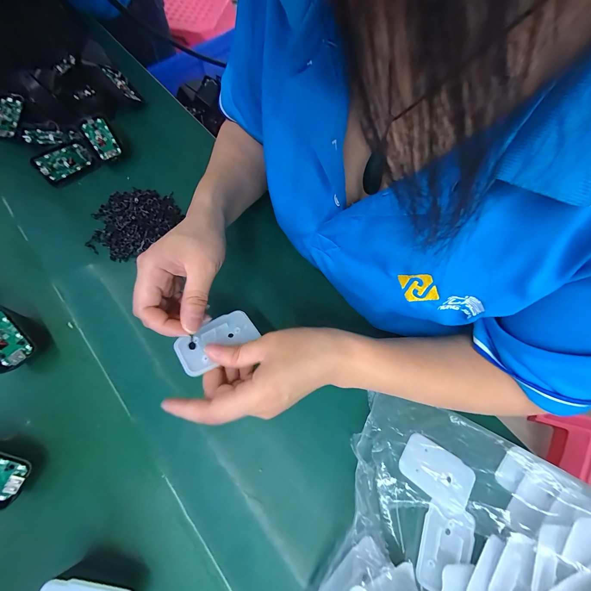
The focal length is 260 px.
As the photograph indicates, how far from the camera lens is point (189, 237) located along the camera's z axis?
0.218m

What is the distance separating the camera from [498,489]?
256 mm

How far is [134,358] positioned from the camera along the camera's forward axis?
0.308 m

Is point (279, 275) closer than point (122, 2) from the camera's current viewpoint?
Yes

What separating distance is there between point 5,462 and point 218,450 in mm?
192

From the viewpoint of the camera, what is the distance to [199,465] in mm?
254

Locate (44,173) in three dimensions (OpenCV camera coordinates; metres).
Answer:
(-0.339, -0.165, 0.352)

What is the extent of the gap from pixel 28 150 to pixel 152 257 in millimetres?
369

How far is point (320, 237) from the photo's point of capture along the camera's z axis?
0.234 m

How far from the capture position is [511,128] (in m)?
0.108

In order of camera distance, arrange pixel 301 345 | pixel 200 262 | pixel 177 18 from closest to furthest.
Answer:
pixel 301 345 → pixel 200 262 → pixel 177 18

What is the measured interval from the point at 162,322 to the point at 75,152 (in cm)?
33.3

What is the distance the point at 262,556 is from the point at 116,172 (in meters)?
0.497

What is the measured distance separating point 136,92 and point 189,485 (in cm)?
58.0

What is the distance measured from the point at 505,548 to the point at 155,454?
328mm

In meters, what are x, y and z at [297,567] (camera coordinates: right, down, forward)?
(0.002, 0.244, 0.234)

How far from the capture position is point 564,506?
0.232 meters

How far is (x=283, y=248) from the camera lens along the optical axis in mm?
353

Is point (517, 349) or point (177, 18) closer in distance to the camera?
point (517, 349)

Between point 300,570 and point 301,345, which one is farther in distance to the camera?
point 300,570

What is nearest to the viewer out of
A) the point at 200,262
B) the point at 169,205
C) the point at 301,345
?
the point at 301,345

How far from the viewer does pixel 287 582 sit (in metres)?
0.229

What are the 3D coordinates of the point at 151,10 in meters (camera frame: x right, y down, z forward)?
(-0.339, -0.671, 0.616)
